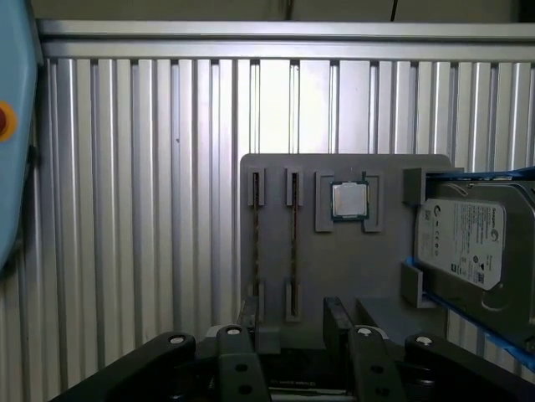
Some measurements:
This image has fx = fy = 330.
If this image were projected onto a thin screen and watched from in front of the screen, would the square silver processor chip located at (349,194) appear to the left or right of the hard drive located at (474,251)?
Left.
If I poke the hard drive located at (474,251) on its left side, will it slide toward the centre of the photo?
No.
